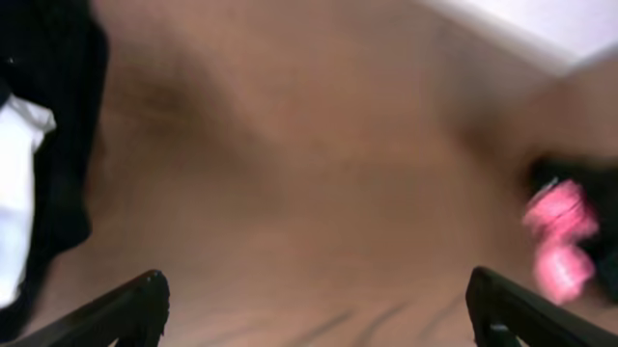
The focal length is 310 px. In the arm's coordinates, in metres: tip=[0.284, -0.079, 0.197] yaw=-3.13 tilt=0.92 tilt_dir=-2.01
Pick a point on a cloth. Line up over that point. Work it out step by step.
Cloth: pixel (26, 120)
Spot straight below the gripper: (186, 284)
Offset right in the picture ≈ -0.109 m
Offset up in the picture ≈ 0.083 m
Picture right, in the arm's axes = (cos(yaw), sin(yaw)) = (cos(-3.13), sin(-3.13)) = (-1.000, -0.012)
Picture up, in the arm's axes = (-sin(yaw), cos(yaw)) = (0.012, -1.000)
Move = offset right × picture right + offset up × picture up = -0.109 × (-1.000, -0.012) + 0.083 × (0.012, -1.000) = (0.110, -0.082) m
New position = tip + move = (0.284, -0.079) + (0.110, -0.082) = (0.394, -0.161) m
Distance to move = √(0.110² + (-0.082)²) = 0.137 m
Already lined up (within 0.02 m)? 0.137 ≥ 0.02, so no
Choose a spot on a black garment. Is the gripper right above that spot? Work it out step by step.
Black garment: pixel (52, 39)
Spot straight below the gripper: (186, 284)
Offset right in the picture ≈ -0.119 m
Offset up in the picture ≈ 0.159 m
Picture right, in the arm's axes = (cos(yaw), sin(yaw)) = (cos(-3.13), sin(-3.13)) = (-1.000, -0.012)
Picture up, in the arm's axes = (-sin(yaw), cos(yaw)) = (0.012, -1.000)
Move = offset right × picture right + offset up × picture up = -0.119 × (-1.000, -0.012) + 0.159 × (0.012, -1.000) = (0.121, -0.158) m
New position = tip + move = (0.284, -0.079) + (0.121, -0.158) = (0.405, -0.237) m
Distance to move = √(0.121² + (-0.158)²) = 0.199 m
Lined up (within 0.02 m)? 0.199 ≥ 0.02, so no
